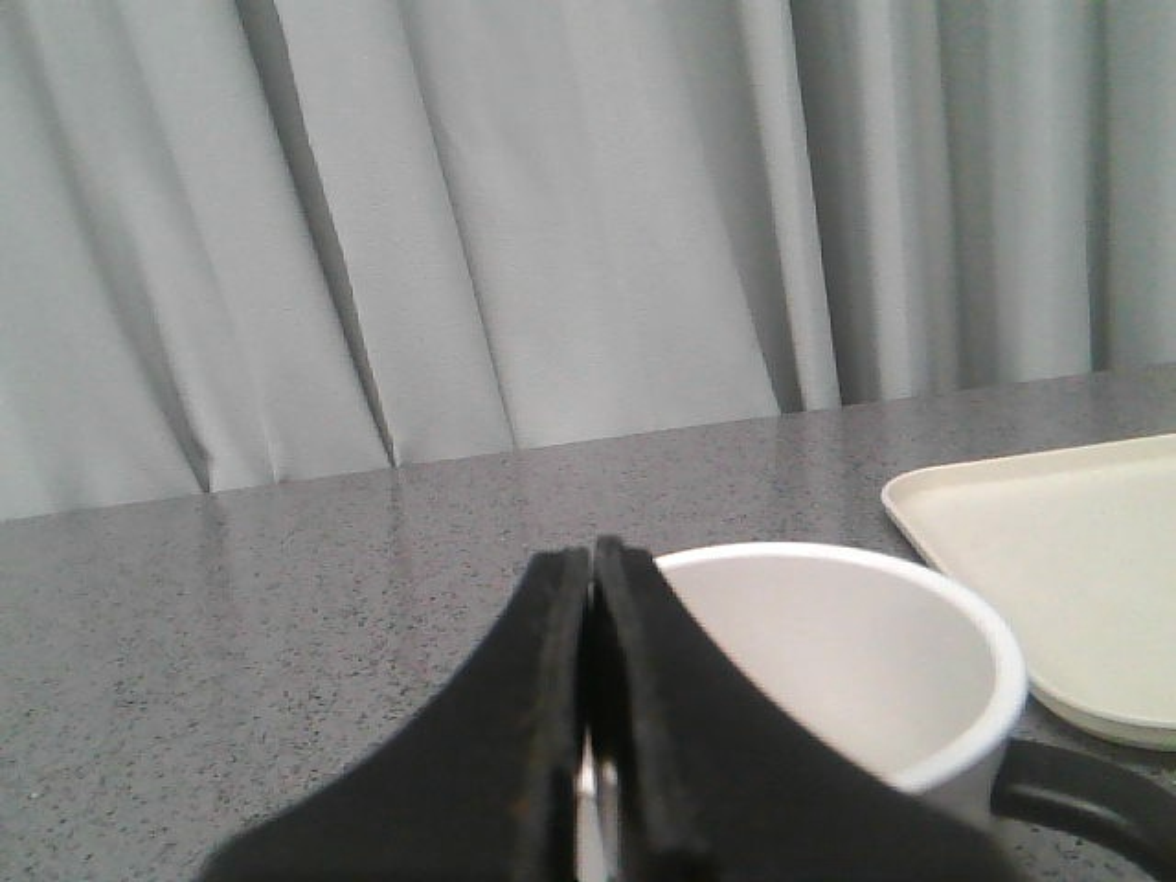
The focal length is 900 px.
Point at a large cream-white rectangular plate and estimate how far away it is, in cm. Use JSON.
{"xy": [1059, 537], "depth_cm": 38.4}
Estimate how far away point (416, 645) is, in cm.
38.4
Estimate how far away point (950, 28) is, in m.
0.61
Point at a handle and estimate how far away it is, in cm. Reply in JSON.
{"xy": [1059, 789], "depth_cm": 14.0}
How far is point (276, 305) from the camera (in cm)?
61.9
